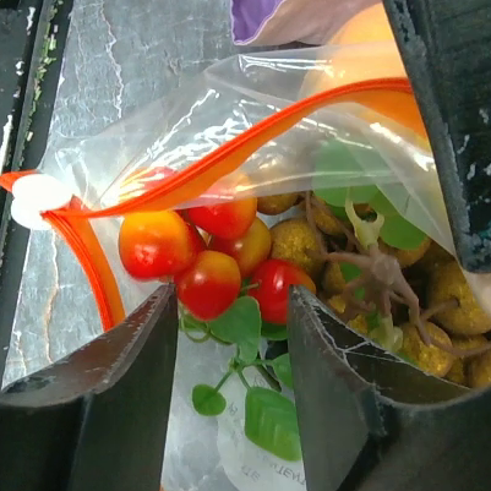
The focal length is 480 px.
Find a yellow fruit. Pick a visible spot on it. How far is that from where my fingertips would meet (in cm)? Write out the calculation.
Where the fingertips would meet: pixel (231, 290), depth ≈ 14.9 cm
Yellow fruit: pixel (464, 320), depth ≈ 17.7 cm
Ahead = object depth - fingertip depth = 17.7 - 14.9 = 2.8 cm
Right of the fingertips ≈ 8.6 cm
Down from the fingertips ≈ 1.4 cm
Distance = √(ahead² + right² + down²) = √(2.8² + 8.6² + 1.4²) = 9.2 cm
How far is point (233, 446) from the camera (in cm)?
24.0
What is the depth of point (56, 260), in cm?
25.4
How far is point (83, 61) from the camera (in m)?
0.277
